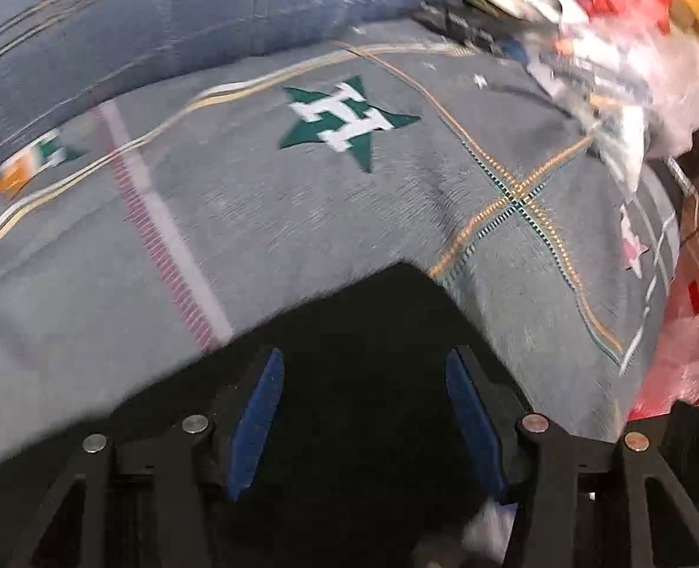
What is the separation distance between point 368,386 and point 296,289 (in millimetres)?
61

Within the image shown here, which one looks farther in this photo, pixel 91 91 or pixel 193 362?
pixel 91 91

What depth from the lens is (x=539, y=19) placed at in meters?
0.308

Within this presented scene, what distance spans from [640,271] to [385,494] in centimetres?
34.0

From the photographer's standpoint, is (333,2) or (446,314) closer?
(446,314)

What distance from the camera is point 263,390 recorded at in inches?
3.92

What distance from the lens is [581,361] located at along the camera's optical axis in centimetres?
22.2

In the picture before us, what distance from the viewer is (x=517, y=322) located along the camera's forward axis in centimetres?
20.9

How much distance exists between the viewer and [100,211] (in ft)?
0.572

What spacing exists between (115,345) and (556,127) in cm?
40.1

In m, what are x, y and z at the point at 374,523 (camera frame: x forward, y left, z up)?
(0.135, -0.010, -0.108)

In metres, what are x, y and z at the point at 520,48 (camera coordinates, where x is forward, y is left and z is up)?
(0.341, -0.212, 0.290)

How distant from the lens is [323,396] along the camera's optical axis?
0.158m

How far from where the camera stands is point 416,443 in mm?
154

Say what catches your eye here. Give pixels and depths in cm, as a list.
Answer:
- grey bedspread [309, 228]: 19.8 cm

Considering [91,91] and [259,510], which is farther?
[91,91]

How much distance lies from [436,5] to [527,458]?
1.590ft

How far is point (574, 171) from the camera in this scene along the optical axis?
0.277m
